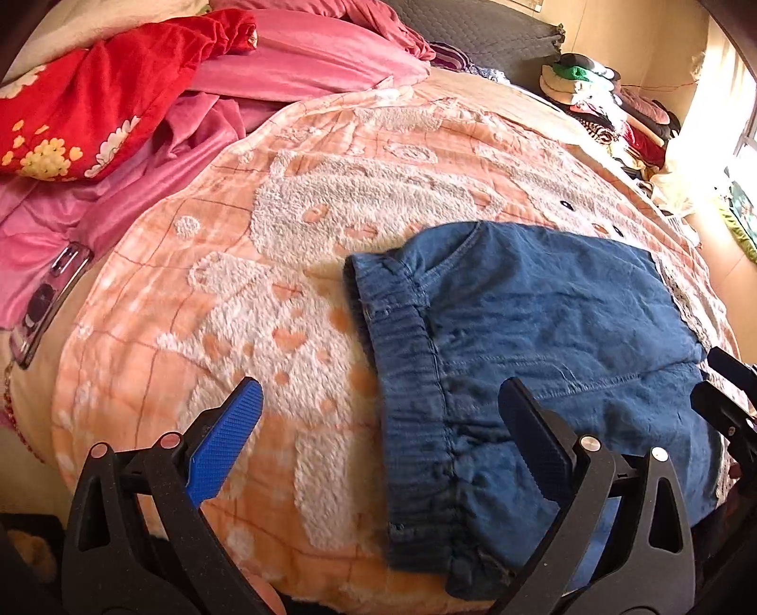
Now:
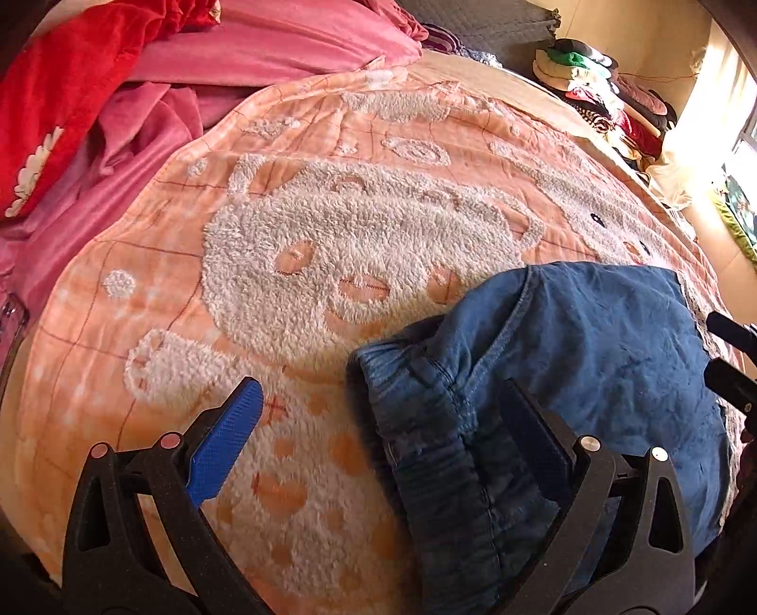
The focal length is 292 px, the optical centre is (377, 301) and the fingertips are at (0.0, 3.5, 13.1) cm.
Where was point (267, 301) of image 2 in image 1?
[295, 238]
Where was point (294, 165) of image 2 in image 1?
[316, 159]
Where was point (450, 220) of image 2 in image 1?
[425, 194]
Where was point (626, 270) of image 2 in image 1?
[584, 238]
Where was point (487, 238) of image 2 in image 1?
[454, 207]
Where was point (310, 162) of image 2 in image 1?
[328, 157]
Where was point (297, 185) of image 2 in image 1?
[319, 171]
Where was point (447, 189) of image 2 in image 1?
[426, 176]
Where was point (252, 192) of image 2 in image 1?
[287, 175]
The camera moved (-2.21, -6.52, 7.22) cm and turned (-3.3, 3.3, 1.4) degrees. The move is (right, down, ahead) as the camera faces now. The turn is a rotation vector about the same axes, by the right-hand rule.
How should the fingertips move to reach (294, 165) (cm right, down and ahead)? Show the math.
Same point in image 1: (316, 159)
Lens distortion: too large to triangulate
Estimated depth ~ 20.0 cm
Right of the camera ~ -6.4 cm
Down from the camera ~ -10.5 cm
Offset = (right, down, depth) - fingertips = (-6.4, -10.5, 20.0) - (0.0, 3.5, 13.1) = (-6.4, -14.0, 6.9) cm
Between the fingers? no
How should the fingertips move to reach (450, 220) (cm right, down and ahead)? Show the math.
Same point in image 1: (425, 194)
Lens distortion: too large to triangulate
Estimated depth ~ 19.5 cm
Right of the camera ~ 5.1 cm
Down from the camera ~ -5.7 cm
Offset = (right, down, depth) - fingertips = (5.1, -5.7, 19.5) - (0.0, 3.5, 13.1) = (5.1, -9.2, 6.4) cm
Between the fingers? no
